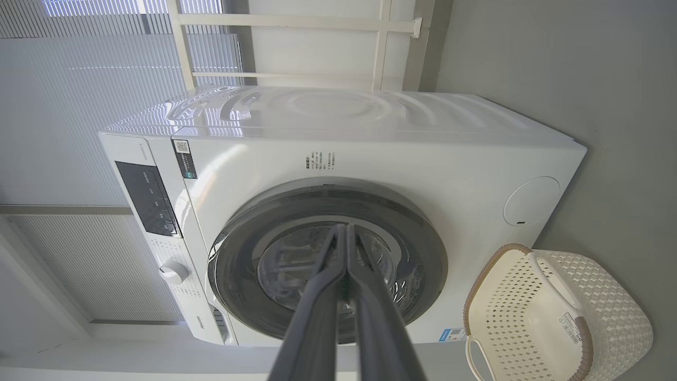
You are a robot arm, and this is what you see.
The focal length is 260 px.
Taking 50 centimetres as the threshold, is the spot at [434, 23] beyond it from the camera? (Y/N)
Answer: Y.
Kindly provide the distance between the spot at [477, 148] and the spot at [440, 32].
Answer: 77.1 centimetres.
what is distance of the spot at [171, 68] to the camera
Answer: 98.8 centimetres.
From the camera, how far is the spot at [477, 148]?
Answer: 35.7 centimetres.
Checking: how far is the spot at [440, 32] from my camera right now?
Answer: 91.2 centimetres.
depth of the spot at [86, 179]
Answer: 118.6 centimetres.
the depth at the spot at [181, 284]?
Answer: 49.3 centimetres.
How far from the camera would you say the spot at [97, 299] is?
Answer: 154.9 centimetres.
